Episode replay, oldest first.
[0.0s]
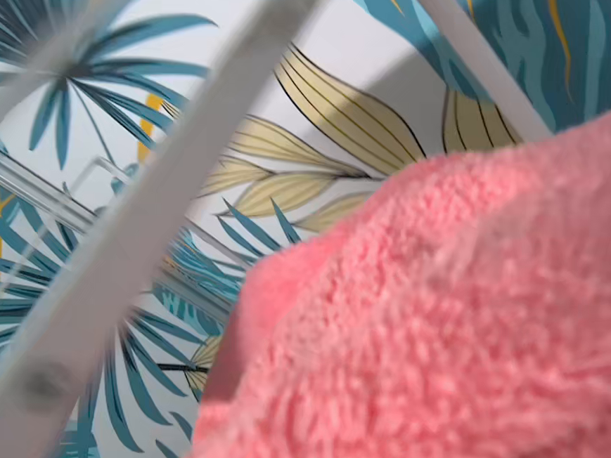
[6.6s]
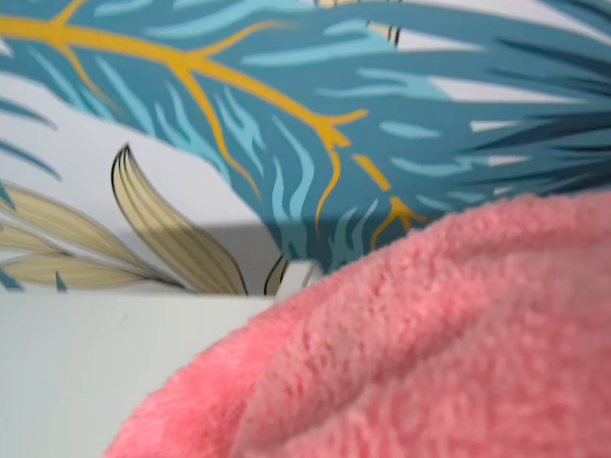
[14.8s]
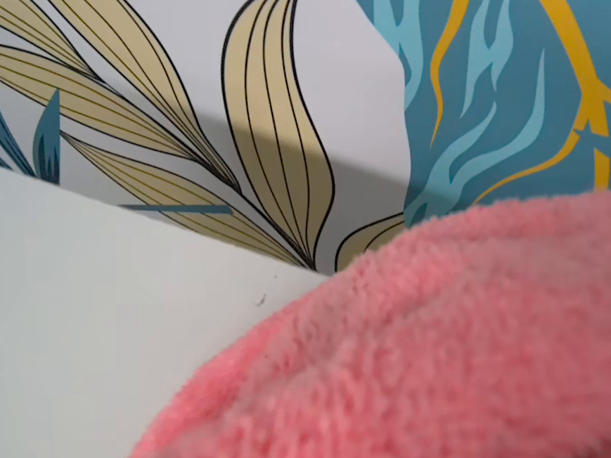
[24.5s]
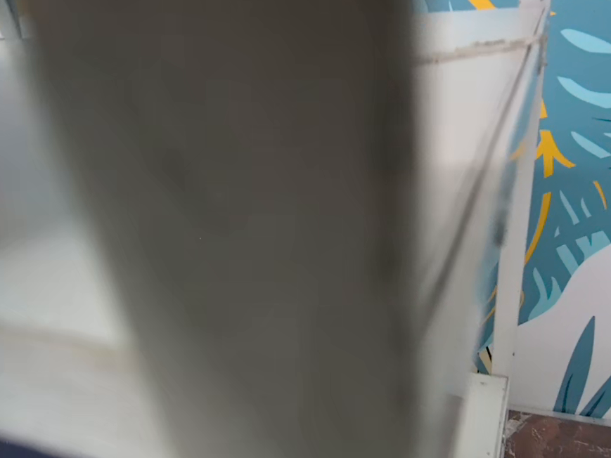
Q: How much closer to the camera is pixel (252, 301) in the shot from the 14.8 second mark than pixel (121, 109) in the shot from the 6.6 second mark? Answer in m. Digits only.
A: 0.276
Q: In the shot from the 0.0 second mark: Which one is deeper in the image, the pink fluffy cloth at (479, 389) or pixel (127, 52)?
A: pixel (127, 52)
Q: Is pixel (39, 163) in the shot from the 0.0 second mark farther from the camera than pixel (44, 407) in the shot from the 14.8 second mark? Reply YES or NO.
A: YES
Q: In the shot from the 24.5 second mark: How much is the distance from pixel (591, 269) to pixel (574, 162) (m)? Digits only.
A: 0.093
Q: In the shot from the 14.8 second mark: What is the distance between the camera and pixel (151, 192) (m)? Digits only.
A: 0.471
